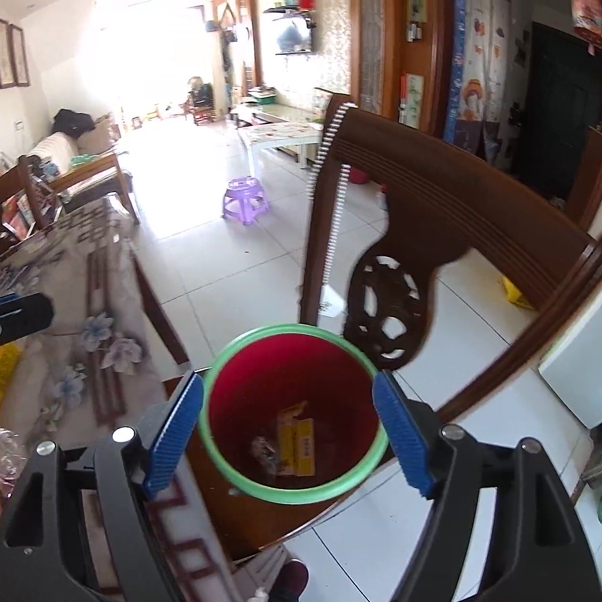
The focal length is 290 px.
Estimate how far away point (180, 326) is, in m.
1.262
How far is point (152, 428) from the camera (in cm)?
7.5
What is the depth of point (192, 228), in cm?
181.1
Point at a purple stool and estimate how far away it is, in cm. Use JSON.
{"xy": [247, 190], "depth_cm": 172.2}
